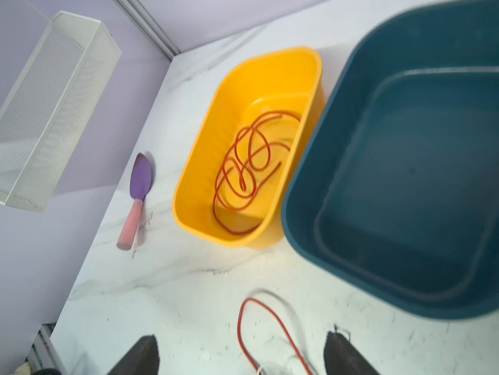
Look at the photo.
How much lateral travel brings the tool tip in line with the blue tray at 430,187?
0.182 m to the right
Looking at the image, is the yellow tray at 277,81 situated on the gripper's left or right?
right
image from the wrist: is it up or down to get on the yellow tray at 277,81
up
Work out how far left or right the pink handle is from the claw.
0.195 m to the left
